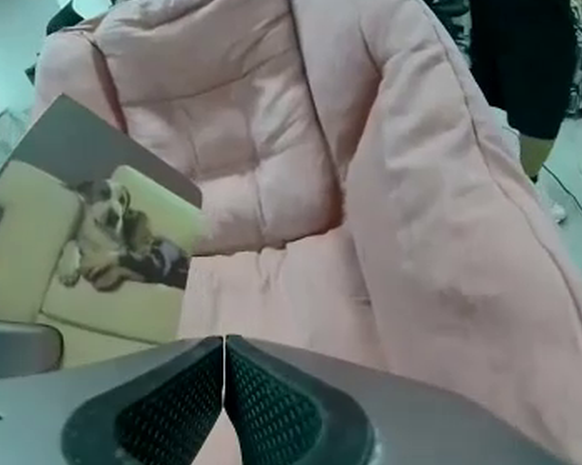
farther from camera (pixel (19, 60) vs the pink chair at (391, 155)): pixel (19, 60)
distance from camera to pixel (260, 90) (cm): 36.1
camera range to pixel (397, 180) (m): 0.234
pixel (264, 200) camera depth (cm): 39.6
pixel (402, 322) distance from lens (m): 0.207
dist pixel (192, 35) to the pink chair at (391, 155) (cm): 34.4
